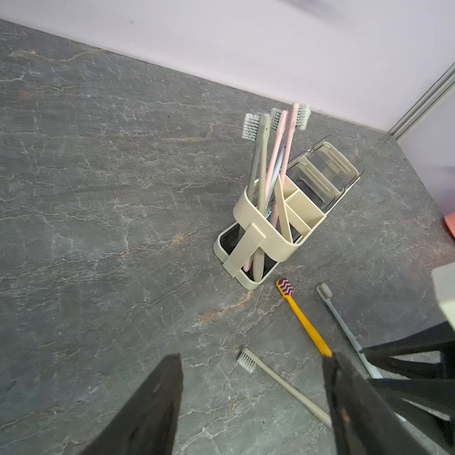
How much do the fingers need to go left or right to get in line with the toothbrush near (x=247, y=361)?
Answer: 2 millimetres to the left
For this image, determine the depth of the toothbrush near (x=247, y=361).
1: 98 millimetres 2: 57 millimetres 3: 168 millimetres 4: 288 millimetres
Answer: 4: 288 millimetres
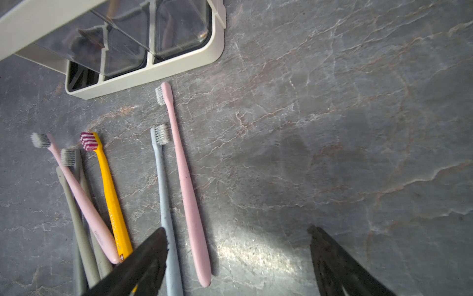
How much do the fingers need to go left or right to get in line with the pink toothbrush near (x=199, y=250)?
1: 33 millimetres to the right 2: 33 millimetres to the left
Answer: 2: 33 millimetres to the left
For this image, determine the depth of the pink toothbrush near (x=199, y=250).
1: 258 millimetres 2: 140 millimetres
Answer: 2: 140 millimetres
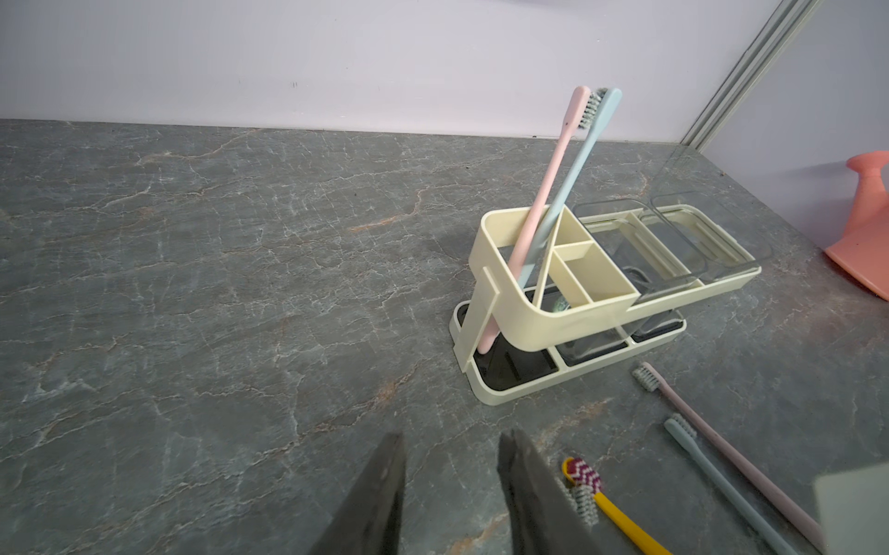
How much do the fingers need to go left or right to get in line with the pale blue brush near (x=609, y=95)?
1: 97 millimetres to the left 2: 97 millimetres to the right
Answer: 2: 97 millimetres to the right
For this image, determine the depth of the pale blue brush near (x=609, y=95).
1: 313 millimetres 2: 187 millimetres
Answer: 2: 187 millimetres
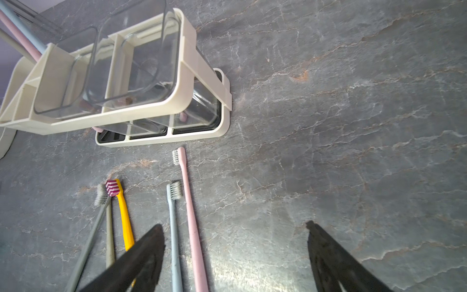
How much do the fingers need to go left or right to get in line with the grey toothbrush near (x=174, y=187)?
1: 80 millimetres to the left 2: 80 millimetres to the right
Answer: 1: 80 millimetres to the left
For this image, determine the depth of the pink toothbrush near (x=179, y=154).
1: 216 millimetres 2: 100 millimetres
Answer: 1: 216 millimetres
